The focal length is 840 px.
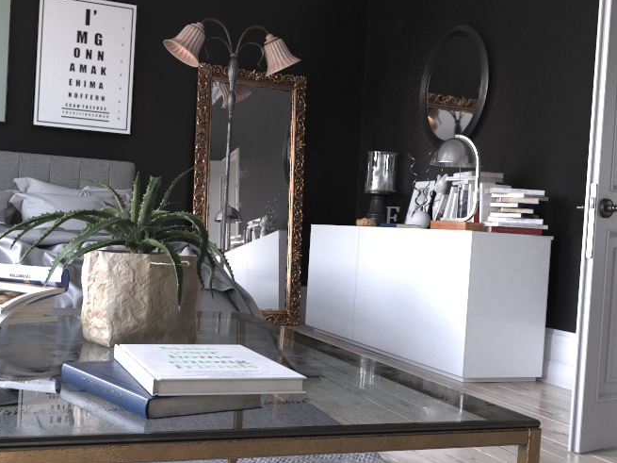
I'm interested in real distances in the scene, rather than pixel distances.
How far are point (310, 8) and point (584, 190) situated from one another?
11.6ft

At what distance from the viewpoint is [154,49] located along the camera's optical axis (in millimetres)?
6987

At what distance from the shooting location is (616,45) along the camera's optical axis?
3.36 meters

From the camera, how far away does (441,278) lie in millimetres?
5038

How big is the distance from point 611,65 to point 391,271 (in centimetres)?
255

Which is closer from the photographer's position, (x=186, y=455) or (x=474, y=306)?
(x=186, y=455)

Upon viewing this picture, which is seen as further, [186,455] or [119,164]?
[119,164]

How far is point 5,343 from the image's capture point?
1650mm

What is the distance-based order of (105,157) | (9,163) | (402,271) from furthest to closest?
(105,157), (9,163), (402,271)

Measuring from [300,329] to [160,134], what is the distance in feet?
6.59

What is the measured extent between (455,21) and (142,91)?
2.59m

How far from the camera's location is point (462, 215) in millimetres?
5392

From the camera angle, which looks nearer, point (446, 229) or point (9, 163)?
point (446, 229)

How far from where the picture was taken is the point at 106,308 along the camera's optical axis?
167 cm

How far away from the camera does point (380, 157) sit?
6789 millimetres

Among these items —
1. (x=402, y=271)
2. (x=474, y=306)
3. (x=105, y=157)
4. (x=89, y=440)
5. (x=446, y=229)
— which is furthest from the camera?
(x=105, y=157)

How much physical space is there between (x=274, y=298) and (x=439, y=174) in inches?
82.3

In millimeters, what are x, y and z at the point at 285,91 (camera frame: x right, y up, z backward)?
(-200, 1227, -7396)

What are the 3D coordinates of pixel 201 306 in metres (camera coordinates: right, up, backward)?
(-0.55, -0.39, -4.28)

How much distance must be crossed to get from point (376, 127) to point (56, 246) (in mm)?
3741

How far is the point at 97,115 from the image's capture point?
22.2 feet

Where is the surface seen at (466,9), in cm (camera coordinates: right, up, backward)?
(116, 162, -618)

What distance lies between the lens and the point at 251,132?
725cm
